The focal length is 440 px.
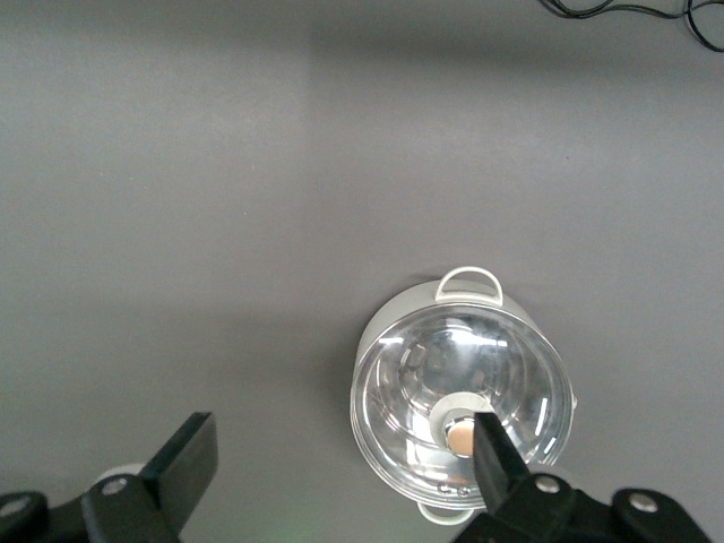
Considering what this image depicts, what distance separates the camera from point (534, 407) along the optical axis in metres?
0.534

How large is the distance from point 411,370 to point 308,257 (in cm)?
20.3

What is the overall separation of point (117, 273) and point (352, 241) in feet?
1.111

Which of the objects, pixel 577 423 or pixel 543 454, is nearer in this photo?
pixel 543 454

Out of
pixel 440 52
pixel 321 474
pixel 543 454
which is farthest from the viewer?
pixel 321 474

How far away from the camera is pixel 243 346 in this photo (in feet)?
2.036

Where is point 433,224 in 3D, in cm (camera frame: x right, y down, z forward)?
(9.0, -6.4, 57.3)

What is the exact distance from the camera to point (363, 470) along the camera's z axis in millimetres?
639

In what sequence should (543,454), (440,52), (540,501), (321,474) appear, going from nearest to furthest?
(540,501) → (543,454) → (440,52) → (321,474)

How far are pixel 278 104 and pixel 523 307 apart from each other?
41.6 centimetres

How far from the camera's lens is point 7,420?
0.667 metres

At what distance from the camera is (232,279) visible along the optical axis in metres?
0.605

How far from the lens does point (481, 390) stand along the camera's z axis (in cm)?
57.4

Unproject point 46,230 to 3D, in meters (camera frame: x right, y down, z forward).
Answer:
(-0.450, -0.061, 0.613)

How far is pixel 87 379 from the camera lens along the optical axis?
64.7cm

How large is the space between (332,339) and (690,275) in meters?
0.477

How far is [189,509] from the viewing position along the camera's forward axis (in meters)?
0.128

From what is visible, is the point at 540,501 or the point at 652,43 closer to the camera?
the point at 540,501

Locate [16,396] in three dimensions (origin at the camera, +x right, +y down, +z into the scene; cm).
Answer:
(-53.0, 18.8, 65.9)

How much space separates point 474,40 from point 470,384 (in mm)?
435

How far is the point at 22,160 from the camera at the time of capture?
59.9 centimetres

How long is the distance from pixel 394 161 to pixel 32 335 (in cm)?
58.5
